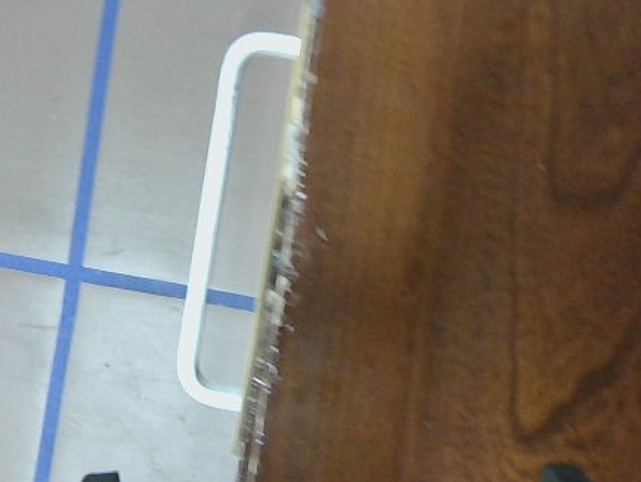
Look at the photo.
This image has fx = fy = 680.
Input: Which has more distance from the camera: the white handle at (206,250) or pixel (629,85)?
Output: It would be the white handle at (206,250).
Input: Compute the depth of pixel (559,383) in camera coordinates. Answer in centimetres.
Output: 26 cm.
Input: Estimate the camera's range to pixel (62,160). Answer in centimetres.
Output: I'd say 45 cm.
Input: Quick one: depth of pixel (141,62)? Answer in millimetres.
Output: Somewhere near 445 mm.
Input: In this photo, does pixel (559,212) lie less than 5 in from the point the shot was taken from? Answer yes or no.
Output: no
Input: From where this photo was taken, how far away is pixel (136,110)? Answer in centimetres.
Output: 45 cm from the camera.
